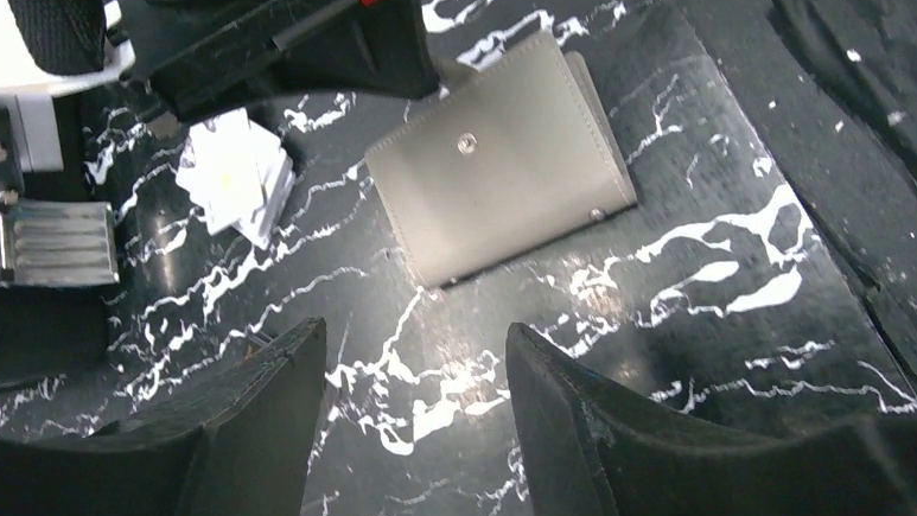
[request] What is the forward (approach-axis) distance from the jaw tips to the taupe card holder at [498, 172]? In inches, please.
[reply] 3.7 in
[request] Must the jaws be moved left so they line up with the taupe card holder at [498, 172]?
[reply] No
